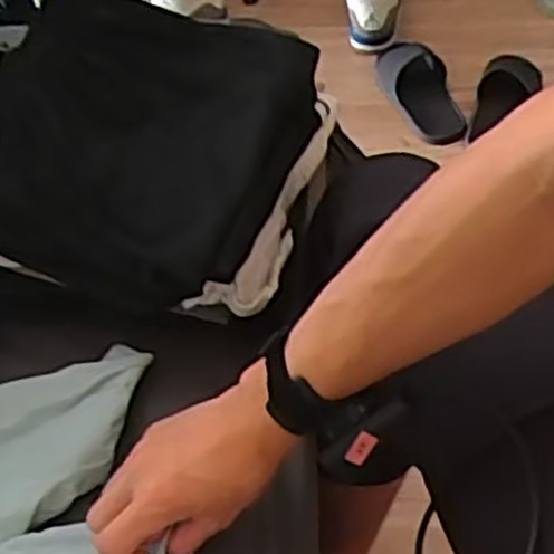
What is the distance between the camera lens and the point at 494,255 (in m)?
0.419

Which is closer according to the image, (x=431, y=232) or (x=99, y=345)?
(x=431, y=232)

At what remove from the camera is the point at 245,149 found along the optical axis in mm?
688

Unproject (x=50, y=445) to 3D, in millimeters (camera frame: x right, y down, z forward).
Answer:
(-167, 125, 641)

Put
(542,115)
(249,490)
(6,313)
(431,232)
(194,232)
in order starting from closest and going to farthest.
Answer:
1. (542,115)
2. (431,232)
3. (249,490)
4. (194,232)
5. (6,313)

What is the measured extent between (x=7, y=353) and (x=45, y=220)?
12.5 centimetres

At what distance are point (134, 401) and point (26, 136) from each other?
0.223 meters

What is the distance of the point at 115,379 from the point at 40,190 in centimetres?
15.4

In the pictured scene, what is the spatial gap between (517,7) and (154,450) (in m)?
1.386

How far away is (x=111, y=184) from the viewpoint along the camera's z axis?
0.665 m

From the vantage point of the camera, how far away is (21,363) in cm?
70.6

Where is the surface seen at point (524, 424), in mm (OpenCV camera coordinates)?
(151, 90, 518)

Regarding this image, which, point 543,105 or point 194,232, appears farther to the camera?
point 194,232

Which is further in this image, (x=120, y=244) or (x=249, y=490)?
(x=120, y=244)

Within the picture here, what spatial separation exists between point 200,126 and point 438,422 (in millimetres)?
314

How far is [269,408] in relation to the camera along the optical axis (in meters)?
0.530

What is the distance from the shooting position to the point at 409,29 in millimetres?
1718

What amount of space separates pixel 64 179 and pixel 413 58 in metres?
0.989

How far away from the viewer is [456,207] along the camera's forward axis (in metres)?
0.416

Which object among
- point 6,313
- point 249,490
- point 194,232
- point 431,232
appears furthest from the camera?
point 6,313

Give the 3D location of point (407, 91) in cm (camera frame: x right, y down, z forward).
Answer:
(22.7, -32.2, 152.1)

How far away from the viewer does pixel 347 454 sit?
1.769ft

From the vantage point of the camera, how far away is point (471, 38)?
1.679m
